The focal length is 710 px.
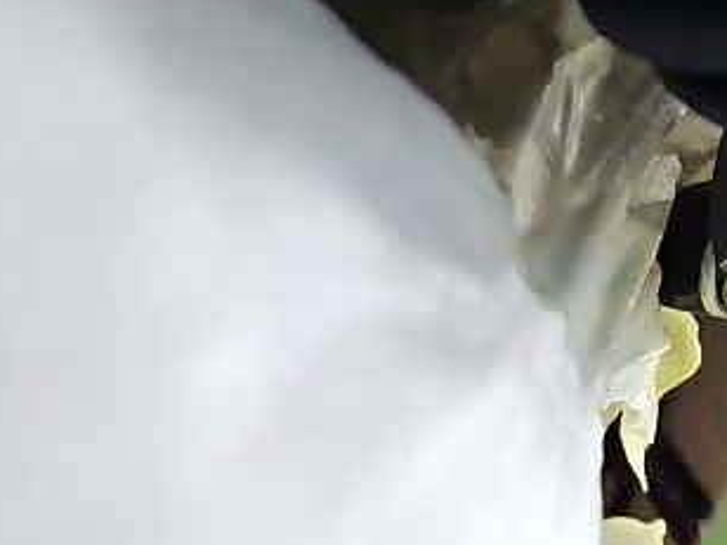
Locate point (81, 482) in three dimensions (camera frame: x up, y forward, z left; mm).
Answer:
(-26, 96, 34)

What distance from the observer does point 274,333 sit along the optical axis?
0.06 meters

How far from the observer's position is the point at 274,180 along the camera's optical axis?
63mm

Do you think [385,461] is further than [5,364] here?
No

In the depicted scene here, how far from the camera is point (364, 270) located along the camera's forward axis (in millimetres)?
68

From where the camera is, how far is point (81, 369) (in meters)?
0.10

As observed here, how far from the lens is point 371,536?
0.06m

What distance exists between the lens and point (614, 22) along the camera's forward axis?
0.06 m

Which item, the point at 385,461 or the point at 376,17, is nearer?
the point at 385,461

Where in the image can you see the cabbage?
(121, 369)

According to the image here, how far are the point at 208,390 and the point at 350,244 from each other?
18 millimetres

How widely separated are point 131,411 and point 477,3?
73 millimetres

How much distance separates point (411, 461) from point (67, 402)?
0.168ft

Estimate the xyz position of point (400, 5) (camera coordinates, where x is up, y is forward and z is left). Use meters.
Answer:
(0.039, 0.107, -0.006)

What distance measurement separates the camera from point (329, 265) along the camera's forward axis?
6.5 centimetres

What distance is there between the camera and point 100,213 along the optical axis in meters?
0.07

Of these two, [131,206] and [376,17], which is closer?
[131,206]

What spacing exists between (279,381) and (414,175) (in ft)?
0.11
